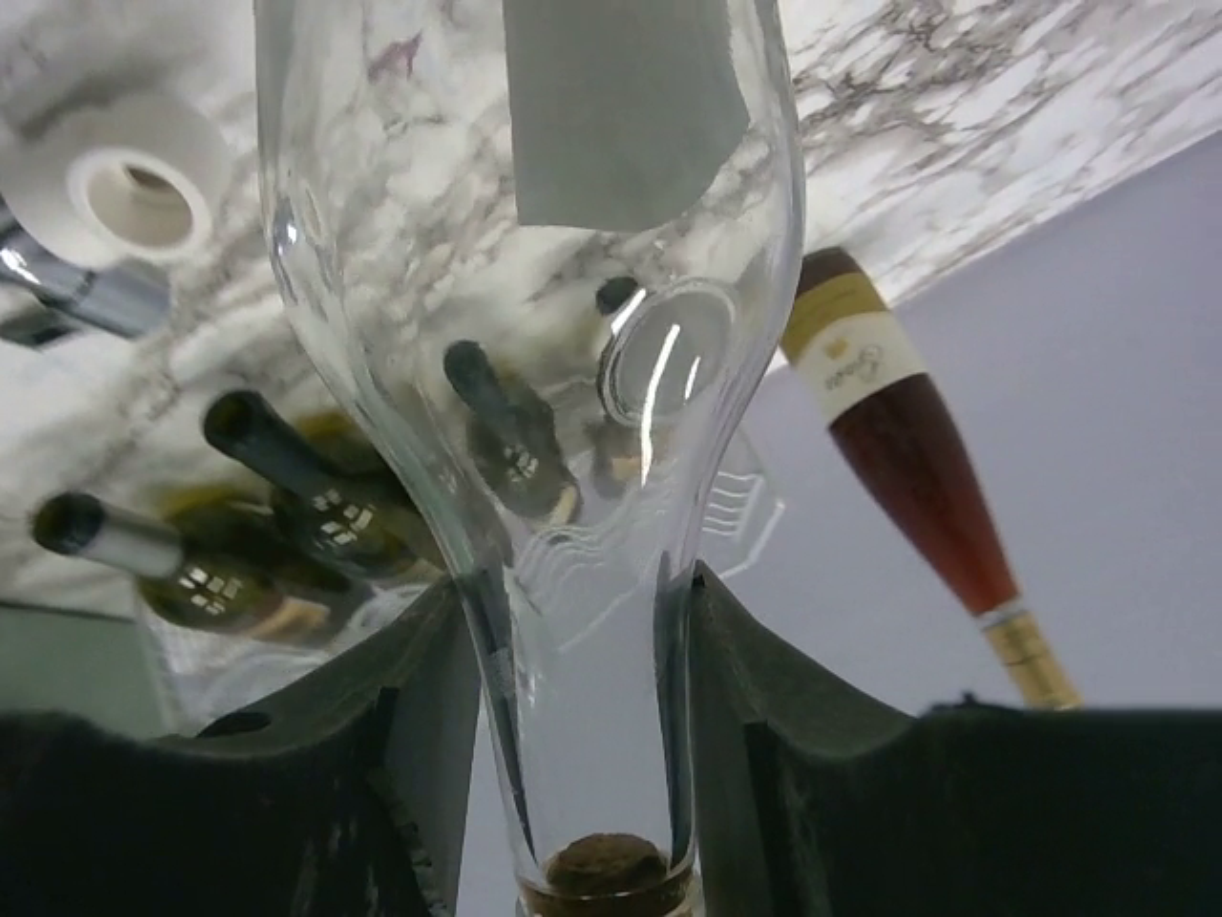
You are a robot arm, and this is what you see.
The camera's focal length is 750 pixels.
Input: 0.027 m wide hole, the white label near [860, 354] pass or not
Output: no
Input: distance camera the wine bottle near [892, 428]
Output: 0.468 m
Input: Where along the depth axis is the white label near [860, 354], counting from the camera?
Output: 0.475 m
